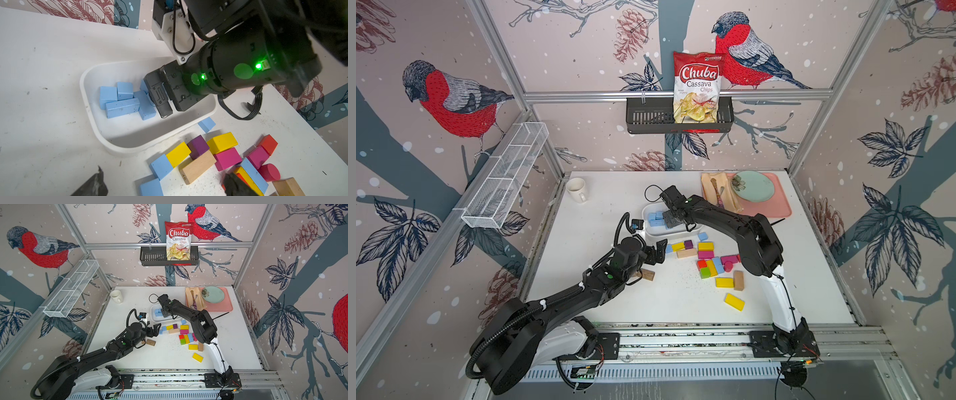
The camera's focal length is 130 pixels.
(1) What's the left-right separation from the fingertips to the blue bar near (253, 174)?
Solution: 18.6 cm to the right
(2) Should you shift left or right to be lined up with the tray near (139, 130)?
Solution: Left
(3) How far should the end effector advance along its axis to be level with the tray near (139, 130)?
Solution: About 14.2 cm
